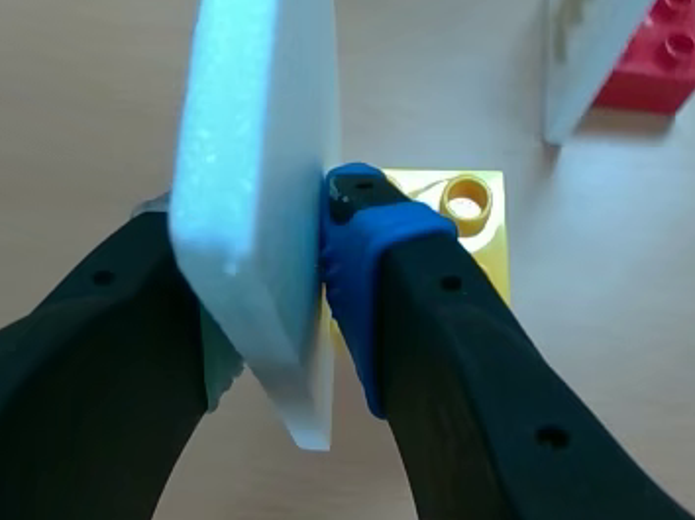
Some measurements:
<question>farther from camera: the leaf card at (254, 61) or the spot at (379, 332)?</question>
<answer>the spot at (379, 332)</answer>
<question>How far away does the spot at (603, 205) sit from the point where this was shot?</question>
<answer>21.7cm</answer>
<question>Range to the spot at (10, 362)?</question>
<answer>7.5cm</answer>
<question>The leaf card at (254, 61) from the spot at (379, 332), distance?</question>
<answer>5.0cm</answer>
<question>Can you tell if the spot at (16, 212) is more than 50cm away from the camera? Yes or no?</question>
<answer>no</answer>
